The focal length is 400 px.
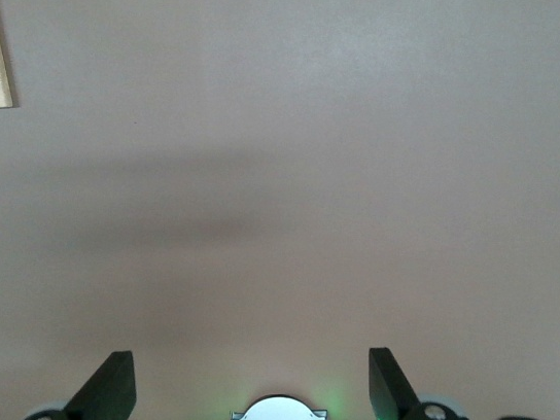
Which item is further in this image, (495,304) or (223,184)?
(495,304)

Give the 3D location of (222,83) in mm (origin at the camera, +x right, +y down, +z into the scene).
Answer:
(-85, -188, 593)

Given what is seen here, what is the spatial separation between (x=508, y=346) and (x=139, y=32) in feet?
2.66

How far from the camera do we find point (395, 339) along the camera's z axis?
2.341 feet

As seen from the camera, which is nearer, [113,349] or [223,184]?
[223,184]

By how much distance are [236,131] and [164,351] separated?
42.1cm

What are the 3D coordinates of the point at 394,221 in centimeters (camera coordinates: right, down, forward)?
(18.8, 1.9, 65.2)

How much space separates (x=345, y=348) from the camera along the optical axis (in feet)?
2.36

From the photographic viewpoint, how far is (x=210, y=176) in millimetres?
633

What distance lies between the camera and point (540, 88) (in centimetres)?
59.1

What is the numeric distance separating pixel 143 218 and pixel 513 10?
637 millimetres

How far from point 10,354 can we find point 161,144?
0.49 metres

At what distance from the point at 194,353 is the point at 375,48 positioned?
596 millimetres

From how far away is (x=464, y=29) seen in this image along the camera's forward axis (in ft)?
1.87

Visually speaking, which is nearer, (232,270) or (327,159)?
(327,159)

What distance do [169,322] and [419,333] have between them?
0.45 meters

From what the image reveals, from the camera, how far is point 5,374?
2.431 ft

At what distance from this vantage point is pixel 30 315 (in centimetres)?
70.5

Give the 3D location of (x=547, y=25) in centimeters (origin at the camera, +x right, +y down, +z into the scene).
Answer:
(38.4, -26.6, 56.7)

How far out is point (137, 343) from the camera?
0.72m

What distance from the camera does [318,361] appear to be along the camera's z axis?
72.8 cm
